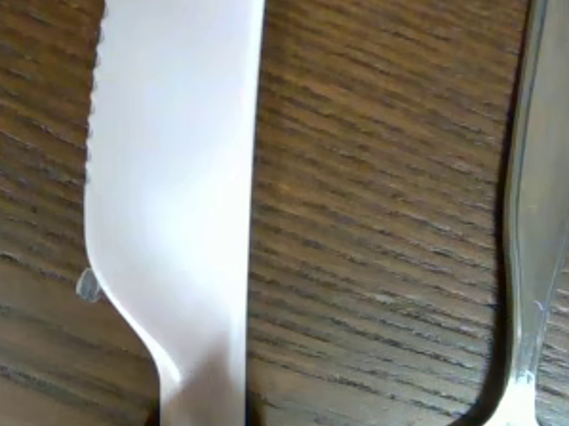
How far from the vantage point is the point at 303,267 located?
89mm

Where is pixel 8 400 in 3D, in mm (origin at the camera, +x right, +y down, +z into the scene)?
(-42, 28, 88)

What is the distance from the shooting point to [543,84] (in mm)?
86

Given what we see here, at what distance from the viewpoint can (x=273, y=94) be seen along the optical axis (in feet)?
0.271

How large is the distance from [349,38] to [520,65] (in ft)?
0.076

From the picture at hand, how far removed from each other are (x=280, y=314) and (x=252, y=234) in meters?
0.013

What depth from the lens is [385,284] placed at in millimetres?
91

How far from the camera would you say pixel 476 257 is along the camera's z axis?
9.2 cm

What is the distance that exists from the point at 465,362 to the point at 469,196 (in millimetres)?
25

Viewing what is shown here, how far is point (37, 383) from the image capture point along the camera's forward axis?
8.8cm

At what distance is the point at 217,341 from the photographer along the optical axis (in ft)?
0.289

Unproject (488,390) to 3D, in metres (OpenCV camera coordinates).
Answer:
(0.031, 0.027, 0.097)

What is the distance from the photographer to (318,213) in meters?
0.087

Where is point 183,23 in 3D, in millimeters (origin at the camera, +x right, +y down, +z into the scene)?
(-13, -24, 79)

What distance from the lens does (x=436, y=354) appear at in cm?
9.5

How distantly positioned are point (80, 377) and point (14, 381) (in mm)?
10

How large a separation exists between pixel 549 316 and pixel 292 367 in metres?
0.038
